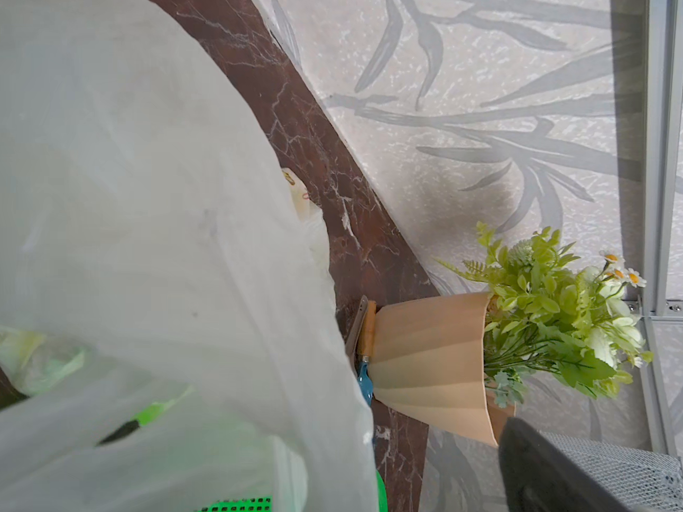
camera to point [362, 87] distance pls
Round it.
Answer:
21 in
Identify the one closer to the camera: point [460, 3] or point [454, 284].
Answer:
point [460, 3]
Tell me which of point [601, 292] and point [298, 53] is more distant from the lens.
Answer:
point [298, 53]
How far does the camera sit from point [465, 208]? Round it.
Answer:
27 in
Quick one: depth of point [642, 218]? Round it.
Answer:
21 in
